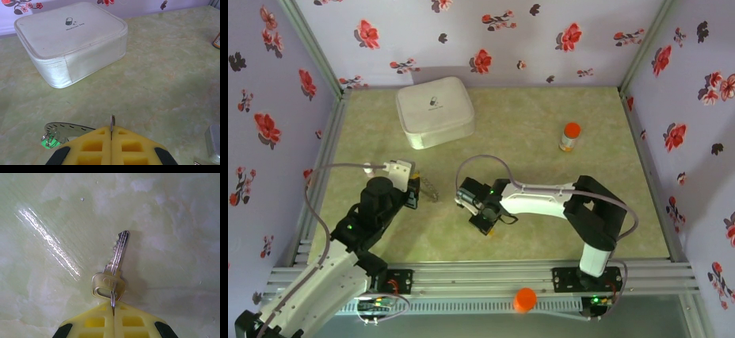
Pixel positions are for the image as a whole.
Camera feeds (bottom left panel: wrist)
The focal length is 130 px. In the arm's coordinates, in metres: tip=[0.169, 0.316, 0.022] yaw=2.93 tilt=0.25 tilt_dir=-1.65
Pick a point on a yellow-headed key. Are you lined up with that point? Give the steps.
Yellow-headed key: at (116, 257)
Where the gripper would land: (113, 302)
Gap right in the picture ≈ 0.003 m
Gap up in the picture ≈ 0.034 m
Picture right, in the arm's axes = (cos(yaw), sin(yaw)) = (cos(2.93), sin(2.93)) = (-0.978, 0.210)
Picture up, in the arm's axes = (-sin(yaw), cos(yaw)) = (-0.210, -0.978)
Move = gap right × picture right + gap up × picture up = 0.003 × (-0.978, 0.210) + 0.034 × (-0.210, -0.978) = (-0.010, -0.033) m
Goal = tip + move = (0.169, 0.316) + (-0.010, -0.033) = (0.159, 0.283) m
Distance to move = √((-0.010)² + (-0.033)²) = 0.034 m
Lined up (within 0.02 m)? 0.034 ≥ 0.02, so no
